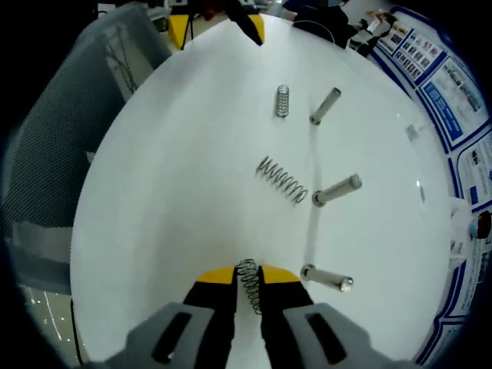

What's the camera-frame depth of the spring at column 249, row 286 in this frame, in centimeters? About 12.3 cm
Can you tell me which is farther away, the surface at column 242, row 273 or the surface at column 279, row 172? The surface at column 279, row 172
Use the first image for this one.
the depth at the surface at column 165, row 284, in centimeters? About 11.2 cm
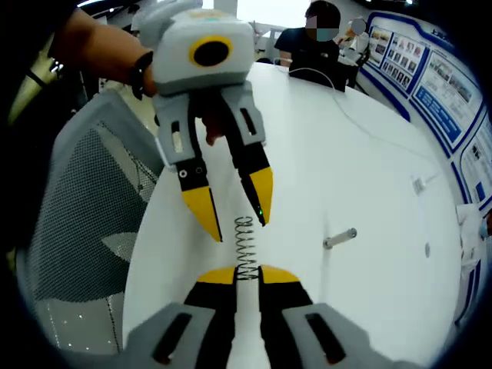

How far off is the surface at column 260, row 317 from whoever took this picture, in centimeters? About 14.7 cm
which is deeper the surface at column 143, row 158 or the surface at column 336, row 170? The surface at column 336, row 170
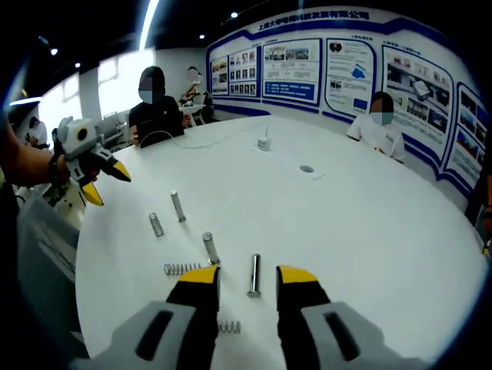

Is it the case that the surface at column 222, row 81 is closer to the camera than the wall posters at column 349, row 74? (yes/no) No
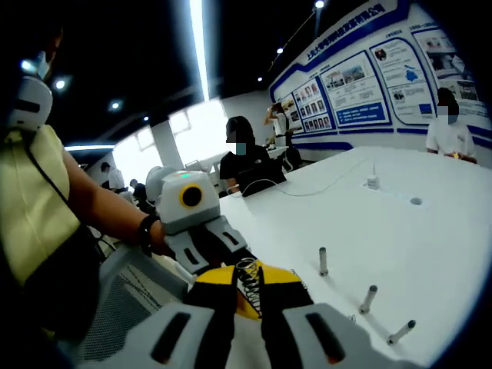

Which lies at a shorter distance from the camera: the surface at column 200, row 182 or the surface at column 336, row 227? The surface at column 200, row 182
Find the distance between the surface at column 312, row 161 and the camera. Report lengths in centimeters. About 392.0 cm
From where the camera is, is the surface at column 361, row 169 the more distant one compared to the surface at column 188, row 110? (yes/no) No
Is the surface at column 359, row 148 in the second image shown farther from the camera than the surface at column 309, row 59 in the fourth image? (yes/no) No
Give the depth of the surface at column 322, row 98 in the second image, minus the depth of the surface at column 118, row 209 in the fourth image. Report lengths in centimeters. 16.2 cm
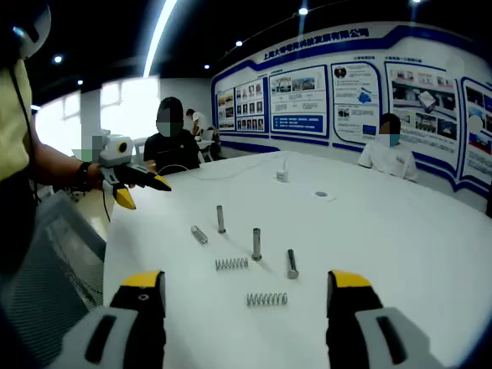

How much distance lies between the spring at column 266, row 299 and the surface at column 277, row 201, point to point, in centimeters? About 31.5 cm
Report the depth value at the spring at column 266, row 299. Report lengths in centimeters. About 19.8 cm
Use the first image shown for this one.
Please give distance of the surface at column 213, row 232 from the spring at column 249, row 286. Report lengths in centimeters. About 5.7 cm
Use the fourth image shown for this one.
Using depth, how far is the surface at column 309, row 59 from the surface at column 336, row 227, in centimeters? About 331.2 cm
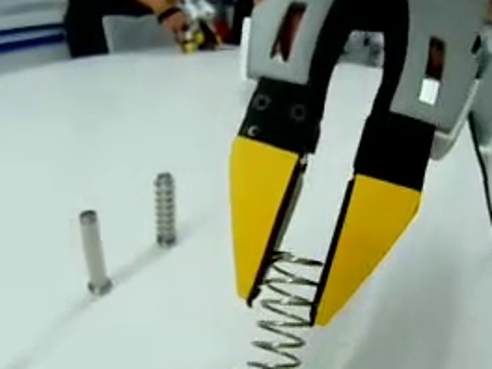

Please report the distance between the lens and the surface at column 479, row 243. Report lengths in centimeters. About 34.3 cm
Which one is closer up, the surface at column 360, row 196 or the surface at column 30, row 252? The surface at column 360, row 196
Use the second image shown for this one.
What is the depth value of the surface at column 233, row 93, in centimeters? About 12.4 cm
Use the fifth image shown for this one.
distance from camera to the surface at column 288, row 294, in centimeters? About 20.3 cm
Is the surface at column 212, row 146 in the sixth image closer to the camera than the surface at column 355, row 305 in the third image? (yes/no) No
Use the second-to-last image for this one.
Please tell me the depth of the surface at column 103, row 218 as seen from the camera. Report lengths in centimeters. About 179.2 cm
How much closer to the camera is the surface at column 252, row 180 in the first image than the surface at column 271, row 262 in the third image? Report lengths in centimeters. 5.4 cm
